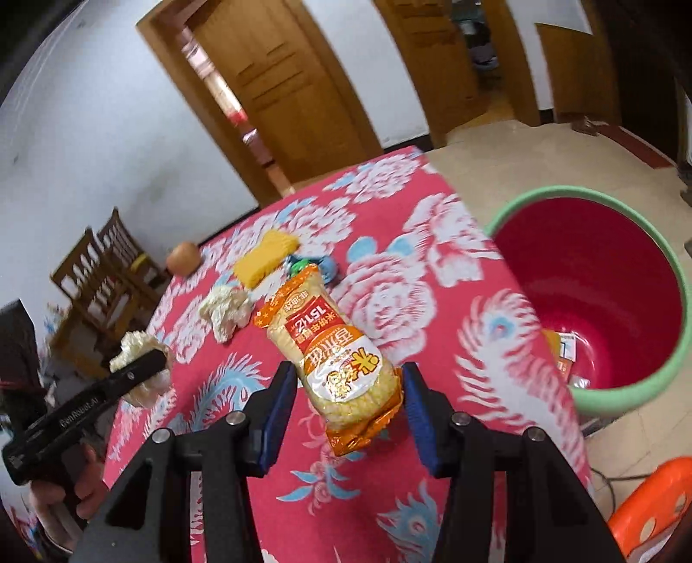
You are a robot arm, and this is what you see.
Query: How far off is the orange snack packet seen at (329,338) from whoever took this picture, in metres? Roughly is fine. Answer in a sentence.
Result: By my estimate, the orange snack packet seen at (329,338) is 0.12 m from the camera.
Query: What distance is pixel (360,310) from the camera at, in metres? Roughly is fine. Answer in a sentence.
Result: The depth of pixel (360,310) is 0.21 m.
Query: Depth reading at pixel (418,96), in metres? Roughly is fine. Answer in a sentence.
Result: The estimated depth of pixel (418,96) from the camera is 1.29 m.
